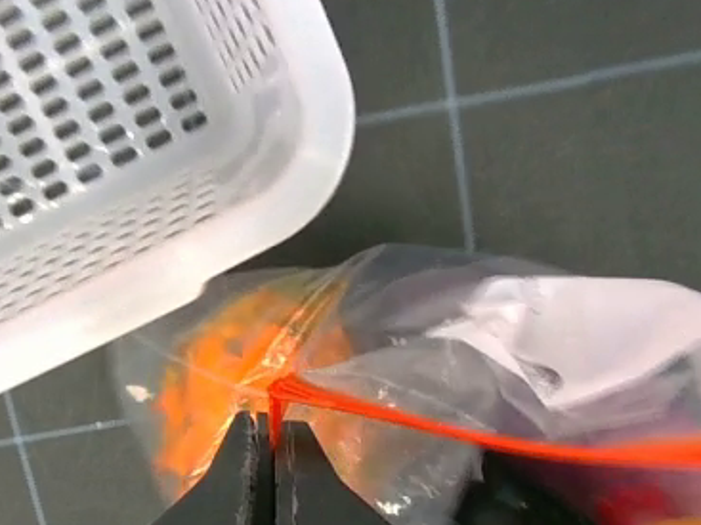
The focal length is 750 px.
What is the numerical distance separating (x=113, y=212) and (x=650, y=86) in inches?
8.50

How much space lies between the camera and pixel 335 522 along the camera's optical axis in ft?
0.28

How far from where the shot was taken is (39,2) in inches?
11.43

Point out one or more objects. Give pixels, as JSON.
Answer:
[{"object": "orange pineapple", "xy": [253, 359]}, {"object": "thin red-orange zipper", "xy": [598, 451]}]

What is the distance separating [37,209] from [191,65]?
0.09m

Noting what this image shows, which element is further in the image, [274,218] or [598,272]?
[598,272]

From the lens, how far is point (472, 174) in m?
0.31

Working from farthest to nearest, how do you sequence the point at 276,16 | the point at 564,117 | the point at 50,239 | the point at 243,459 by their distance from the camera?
the point at 564,117 → the point at 50,239 → the point at 276,16 → the point at 243,459

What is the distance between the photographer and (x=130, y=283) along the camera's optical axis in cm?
20.9

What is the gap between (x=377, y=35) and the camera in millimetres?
304

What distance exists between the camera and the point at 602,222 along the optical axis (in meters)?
0.32

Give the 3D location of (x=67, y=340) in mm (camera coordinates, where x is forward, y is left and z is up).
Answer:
(210, 82, -23)

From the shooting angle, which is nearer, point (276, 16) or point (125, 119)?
point (276, 16)

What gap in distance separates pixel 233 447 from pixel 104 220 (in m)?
0.19

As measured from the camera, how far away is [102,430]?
318mm

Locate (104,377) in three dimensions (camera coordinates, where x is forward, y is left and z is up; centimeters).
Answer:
(31.5, 10.7, -5.0)

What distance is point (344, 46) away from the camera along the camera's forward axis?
0.30 metres
